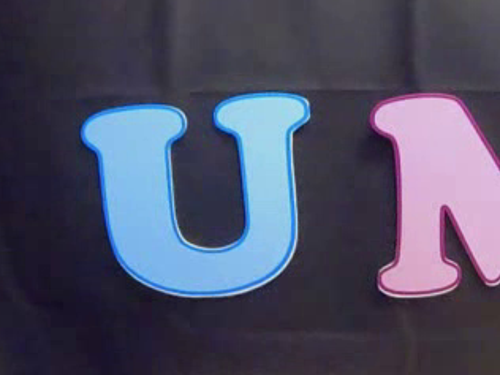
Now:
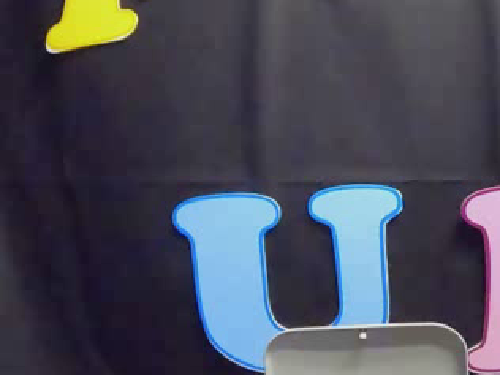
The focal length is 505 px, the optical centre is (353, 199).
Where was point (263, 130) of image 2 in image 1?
[173, 43]
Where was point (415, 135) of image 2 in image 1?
[325, 45]
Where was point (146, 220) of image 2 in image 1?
[56, 138]
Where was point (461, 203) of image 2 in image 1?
[370, 111]
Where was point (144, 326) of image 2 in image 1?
[56, 249]
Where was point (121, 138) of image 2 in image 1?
[36, 60]
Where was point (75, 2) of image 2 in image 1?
out of view
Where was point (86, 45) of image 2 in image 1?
out of view
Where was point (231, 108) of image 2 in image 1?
[142, 25]
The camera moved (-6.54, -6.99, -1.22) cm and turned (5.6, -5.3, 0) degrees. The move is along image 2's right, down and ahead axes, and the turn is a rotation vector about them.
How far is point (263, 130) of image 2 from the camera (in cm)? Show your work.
Match in image 1: (173, 43)
Lens distortion: too large to triangulate
Depth ≈ 70.3 cm
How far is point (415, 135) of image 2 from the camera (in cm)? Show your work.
Match in image 1: (325, 45)
Lens distortion: too large to triangulate
Depth ≈ 69.6 cm
